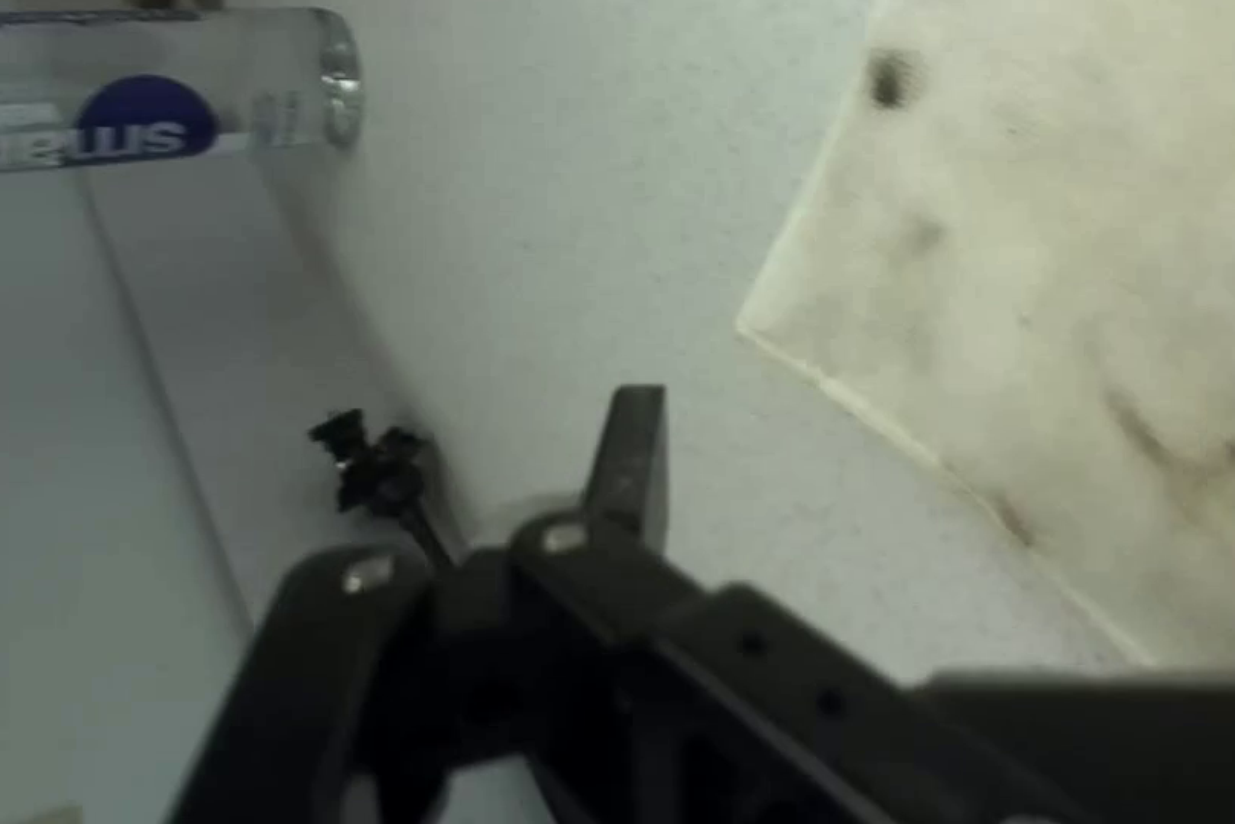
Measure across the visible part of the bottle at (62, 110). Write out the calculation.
True span ≈ 7.0 cm
Edge pixels: (60, 13), (64, 167)
Span in the image = √((64 − 60)² + (167 − 13)²) = 154 px
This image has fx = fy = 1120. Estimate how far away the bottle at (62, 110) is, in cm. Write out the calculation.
Depth = focal length × true span / span in the image = 1120 × 7.0 / 154 = 50.9 cm
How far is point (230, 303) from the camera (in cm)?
66.2
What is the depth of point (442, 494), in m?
0.581
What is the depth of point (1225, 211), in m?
0.218
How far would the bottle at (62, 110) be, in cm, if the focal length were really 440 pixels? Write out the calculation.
Depth = focal length × true span / span in the image = 440 × 7.0 / 154 = 20.0 cm
